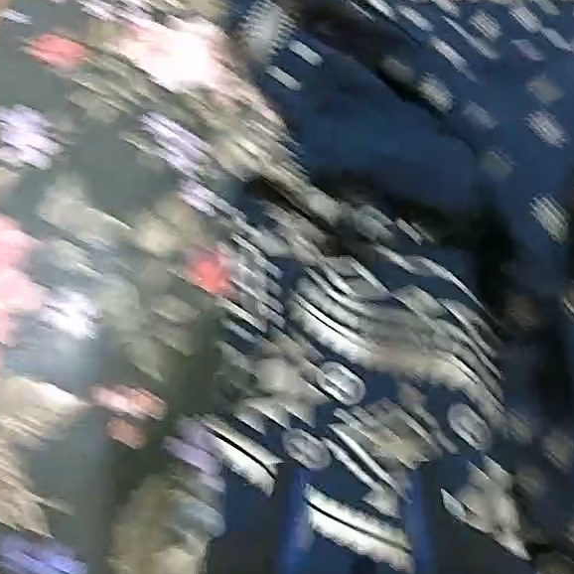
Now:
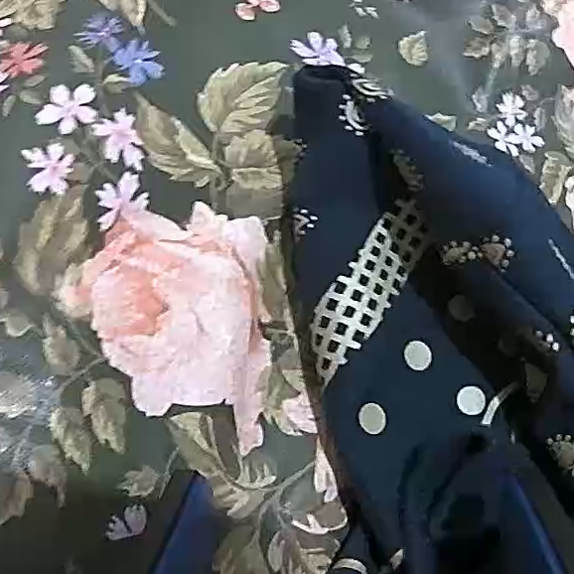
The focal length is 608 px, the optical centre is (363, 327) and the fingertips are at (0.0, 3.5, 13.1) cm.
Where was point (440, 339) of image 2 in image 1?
[313, 41]
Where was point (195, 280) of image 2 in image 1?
[178, 43]
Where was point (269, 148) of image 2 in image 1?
out of view
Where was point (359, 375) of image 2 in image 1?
[271, 59]
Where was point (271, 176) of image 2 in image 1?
[216, 7]
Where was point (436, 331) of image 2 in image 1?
[312, 40]
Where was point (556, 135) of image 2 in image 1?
out of view
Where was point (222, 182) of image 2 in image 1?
[189, 11]
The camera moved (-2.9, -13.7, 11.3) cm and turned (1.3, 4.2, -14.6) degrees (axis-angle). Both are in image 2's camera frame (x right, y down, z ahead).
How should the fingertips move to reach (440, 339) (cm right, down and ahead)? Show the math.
Same point in image 1: (313, 41)
Lens distortion: too large to triangulate
Depth by eye ≈ 15.6 cm
Right of the camera = (x − centre x) × depth ÷ focal length = (440 − 363) × 15.6 ÷ 608 = 2.0 cm
Down from the camera = (y − centre y) × depth ÷ focal length = (339 − 327) × 15.6 ÷ 608 = 0.3 cm
From the fingertips = (right, down, depth) − fingertips = (2.0, 0.3, 15.6) − (0.0, 3.5, 13.1) = (2.0, -3.2, 2.5) cm
If I closed now, would that point be between the fingertips? no
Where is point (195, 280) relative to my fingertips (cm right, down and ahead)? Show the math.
Same point in image 1: (178, 43)
Lens distortion: too large to triangulate
Depth by eye ≈ 14.3 cm
Right of the camera = (x − centre x) × depth ÷ focal length = (195 − 363) × 14.3 ÷ 608 = -4.0 cm
Down from the camera = (y − centre y) × depth ÷ focal length = (280 − 327) × 14.3 ÷ 608 = -1.1 cm
From the fingertips = (right, down, depth) − fingertips = (-4.0, -1.1, 14.3) − (0.0, 3.5, 13.1) = (-4.0, -4.6, 1.2) cm
If I closed now, would that point be between the fingertips? no
